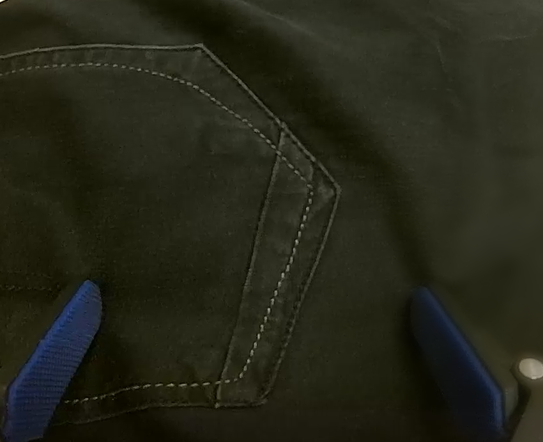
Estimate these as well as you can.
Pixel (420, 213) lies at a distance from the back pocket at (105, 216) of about 4.2 inches.
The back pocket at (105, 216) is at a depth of 4.6 inches.
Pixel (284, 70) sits 5.2 inches from the camera.
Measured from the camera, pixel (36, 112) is 4.5 inches away.
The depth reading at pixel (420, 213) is 5.2 inches.
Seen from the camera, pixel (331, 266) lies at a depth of 5.0 inches.
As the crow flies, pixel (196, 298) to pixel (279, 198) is 1.6 inches.
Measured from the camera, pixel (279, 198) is 4.9 inches away.
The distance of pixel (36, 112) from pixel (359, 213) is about 4.6 inches.
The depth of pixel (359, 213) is 5.1 inches.
